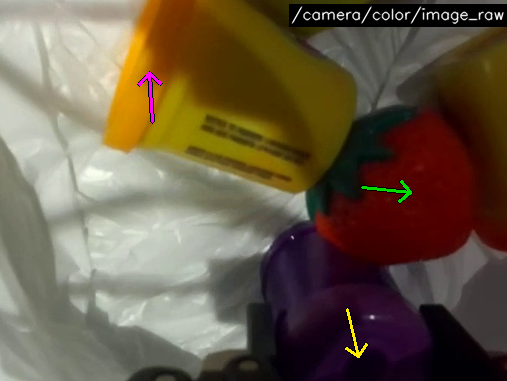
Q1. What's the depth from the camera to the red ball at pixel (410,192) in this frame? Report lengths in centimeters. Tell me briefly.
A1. Roughly 13.9 centimetres from the viewpoint.

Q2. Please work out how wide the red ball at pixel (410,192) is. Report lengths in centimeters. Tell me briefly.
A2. My estimate is 4.4 centimetres.

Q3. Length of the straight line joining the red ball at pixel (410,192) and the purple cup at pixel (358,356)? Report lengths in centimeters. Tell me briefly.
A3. That's roughly 4.4 centimetres.

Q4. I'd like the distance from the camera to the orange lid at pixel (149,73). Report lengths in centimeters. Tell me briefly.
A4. Roughly 12.2 centimetres from the viewpoint.

